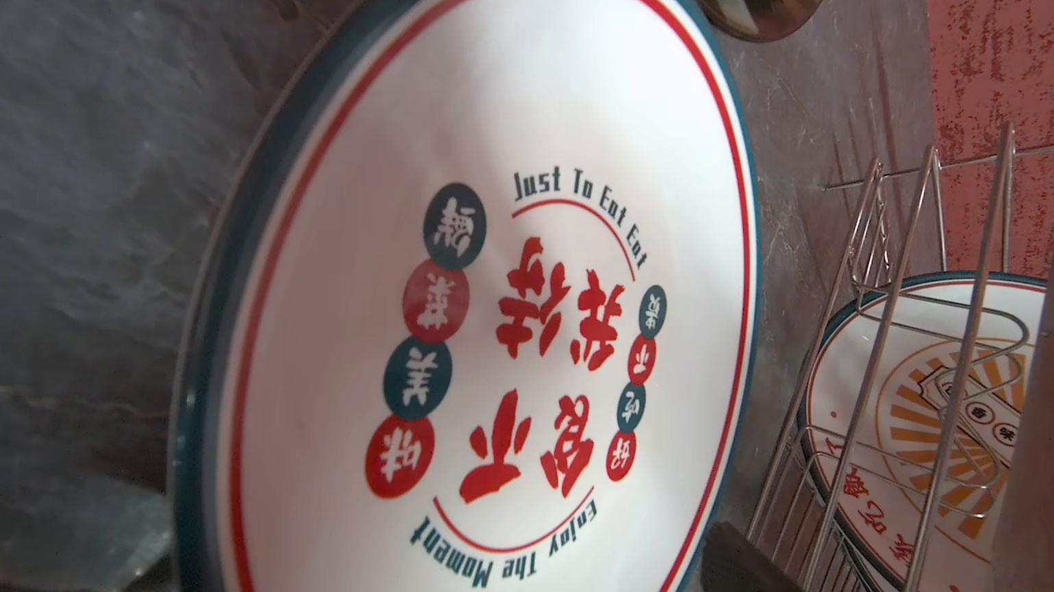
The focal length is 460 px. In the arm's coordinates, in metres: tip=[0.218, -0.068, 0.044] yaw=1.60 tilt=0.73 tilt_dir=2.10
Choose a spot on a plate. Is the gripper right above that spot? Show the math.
Plate: at (449, 465)
Where the gripper would land: (422, 499)
Gap right in the picture: about 0.009 m
Gap up in the picture: about 0.006 m
Picture right, in the arm's axes = (cos(yaw), sin(yaw)) = (cos(1.60), sin(1.60)) = (-0.029, 1.000)
Picture up, in the arm's axes = (-sin(yaw), cos(yaw)) = (-1.000, -0.029)
Move = gap right * picture right + gap up * picture up = 0.009 * (-0.029, 1.000) + 0.006 * (-1.000, -0.029) = (-0.006, 0.009) m
Goal = tip + move = (0.218, -0.068) + (-0.006, 0.009) = (0.212, -0.059) m
Length of the move = sqrt((-0.006)^2 + 0.009^2) = 0.011 m
Lined up (within 0.02 m)? 0.011 < 0.02, so yes
